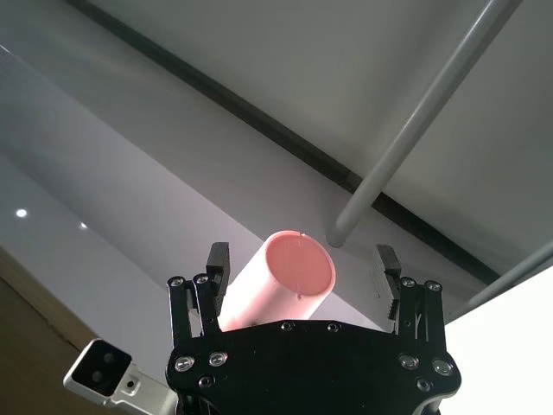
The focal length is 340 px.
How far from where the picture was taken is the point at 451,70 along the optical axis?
0.565 metres

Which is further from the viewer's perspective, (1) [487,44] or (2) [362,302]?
(2) [362,302]

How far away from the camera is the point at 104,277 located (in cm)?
118.5

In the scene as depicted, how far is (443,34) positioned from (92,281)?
126.6 cm

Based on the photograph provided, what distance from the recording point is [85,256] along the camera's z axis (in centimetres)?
121.5

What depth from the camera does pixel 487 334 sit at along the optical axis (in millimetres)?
430

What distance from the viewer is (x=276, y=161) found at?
104.2 cm

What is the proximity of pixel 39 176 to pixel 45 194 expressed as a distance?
0.244 feet

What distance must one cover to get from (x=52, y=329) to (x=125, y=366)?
103.4 cm

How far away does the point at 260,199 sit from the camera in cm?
89.8

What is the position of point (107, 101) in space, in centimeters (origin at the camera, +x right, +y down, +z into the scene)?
(-48.8, -31.3, 96.5)

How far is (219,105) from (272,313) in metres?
1.043

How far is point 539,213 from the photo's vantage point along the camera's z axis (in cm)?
79.9

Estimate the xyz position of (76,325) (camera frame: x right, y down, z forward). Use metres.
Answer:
(-0.664, 0.376, 1.109)

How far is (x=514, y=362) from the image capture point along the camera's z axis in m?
0.355

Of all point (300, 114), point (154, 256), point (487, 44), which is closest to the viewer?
point (487, 44)

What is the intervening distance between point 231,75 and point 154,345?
89.5 centimetres

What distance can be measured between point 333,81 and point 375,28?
0.161 metres

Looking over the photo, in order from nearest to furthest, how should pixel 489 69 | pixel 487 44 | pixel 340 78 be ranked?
pixel 487 44
pixel 489 69
pixel 340 78

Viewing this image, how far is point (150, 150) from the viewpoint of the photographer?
2.909ft

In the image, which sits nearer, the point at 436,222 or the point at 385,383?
the point at 385,383

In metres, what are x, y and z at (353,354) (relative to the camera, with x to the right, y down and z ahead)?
(0.024, 0.046, 0.109)
